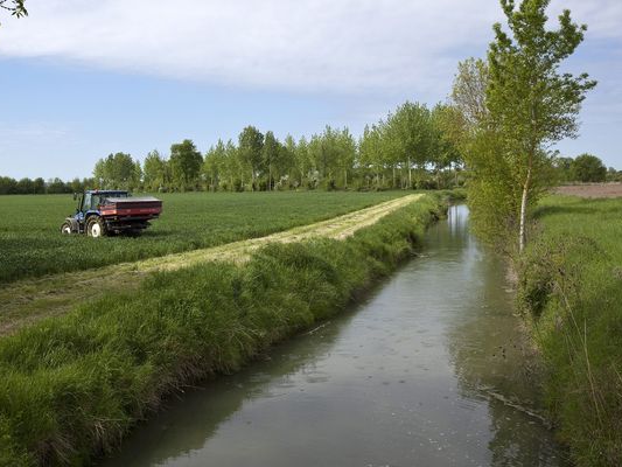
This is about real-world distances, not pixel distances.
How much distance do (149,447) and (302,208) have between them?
4207 cm

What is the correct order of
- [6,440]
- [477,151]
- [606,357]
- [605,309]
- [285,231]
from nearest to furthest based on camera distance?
[6,440]
[606,357]
[605,309]
[477,151]
[285,231]

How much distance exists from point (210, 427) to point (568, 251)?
847 cm

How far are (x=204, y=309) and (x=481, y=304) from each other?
821 cm

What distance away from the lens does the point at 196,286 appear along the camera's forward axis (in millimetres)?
11010

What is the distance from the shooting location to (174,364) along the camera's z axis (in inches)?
354

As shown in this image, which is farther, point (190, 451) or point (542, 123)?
point (542, 123)

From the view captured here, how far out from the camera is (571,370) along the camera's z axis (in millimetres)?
7354

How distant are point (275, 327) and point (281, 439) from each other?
15.5ft

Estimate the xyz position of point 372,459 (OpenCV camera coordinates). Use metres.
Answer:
(0.74, 2.70, 6.79)

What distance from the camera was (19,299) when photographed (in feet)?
40.2

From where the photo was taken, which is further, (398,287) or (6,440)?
(398,287)

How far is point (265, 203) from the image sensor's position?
59441mm

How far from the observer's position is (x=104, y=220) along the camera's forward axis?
81.2 feet

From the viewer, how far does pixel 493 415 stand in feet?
26.7

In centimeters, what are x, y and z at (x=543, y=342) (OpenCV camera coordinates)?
(365, 172, 900)

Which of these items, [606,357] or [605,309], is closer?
[606,357]

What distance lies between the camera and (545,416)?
7892 millimetres

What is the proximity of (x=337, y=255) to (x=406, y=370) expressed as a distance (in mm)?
7709

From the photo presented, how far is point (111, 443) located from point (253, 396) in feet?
8.33

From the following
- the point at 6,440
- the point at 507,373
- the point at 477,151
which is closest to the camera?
the point at 6,440

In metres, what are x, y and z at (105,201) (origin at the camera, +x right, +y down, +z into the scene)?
(-9.01, -1.41, 24.80)

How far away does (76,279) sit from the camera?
14902mm
